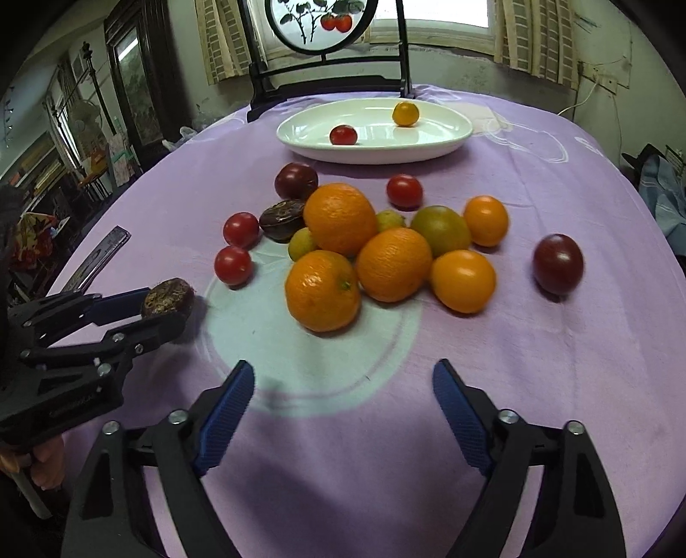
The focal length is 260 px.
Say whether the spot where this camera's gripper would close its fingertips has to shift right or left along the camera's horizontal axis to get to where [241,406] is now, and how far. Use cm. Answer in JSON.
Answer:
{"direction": "left", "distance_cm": 4.3}

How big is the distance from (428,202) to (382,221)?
0.239 feet

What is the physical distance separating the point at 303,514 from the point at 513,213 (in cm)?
27.0

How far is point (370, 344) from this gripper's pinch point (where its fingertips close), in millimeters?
22

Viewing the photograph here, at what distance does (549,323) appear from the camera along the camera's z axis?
132 mm

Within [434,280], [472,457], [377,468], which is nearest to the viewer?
[472,457]

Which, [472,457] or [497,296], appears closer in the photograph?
[472,457]

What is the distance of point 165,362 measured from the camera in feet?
0.50

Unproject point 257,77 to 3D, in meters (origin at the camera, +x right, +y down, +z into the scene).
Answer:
(-0.206, -0.510, 0.449)

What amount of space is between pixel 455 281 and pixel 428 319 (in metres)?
0.03

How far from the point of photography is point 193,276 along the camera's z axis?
0.650 ft

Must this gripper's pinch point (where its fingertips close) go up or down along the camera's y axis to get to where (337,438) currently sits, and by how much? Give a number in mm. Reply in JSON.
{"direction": "down", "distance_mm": 35}

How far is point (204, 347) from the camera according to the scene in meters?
0.15

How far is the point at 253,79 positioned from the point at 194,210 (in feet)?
1.45

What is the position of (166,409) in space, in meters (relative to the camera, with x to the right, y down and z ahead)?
(-0.115, 0.075, 0.130)

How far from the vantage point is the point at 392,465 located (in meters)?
0.10

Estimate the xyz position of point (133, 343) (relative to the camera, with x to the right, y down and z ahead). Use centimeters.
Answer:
(-10.9, 2.6, 10.3)

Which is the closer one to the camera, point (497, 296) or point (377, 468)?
point (377, 468)

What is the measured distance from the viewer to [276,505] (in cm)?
9.5

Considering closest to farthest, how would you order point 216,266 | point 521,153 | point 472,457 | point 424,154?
point 472,457 < point 216,266 < point 424,154 < point 521,153

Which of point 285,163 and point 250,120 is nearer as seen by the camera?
point 285,163

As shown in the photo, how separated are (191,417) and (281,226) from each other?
154 mm

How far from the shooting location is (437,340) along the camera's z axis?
140 mm

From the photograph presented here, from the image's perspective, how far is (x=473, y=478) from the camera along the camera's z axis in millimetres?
92

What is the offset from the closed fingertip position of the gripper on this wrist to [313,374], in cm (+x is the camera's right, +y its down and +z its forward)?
(-1.8, 0.7, 0.8)

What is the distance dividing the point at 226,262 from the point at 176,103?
5.582 ft

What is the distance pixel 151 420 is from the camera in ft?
0.41
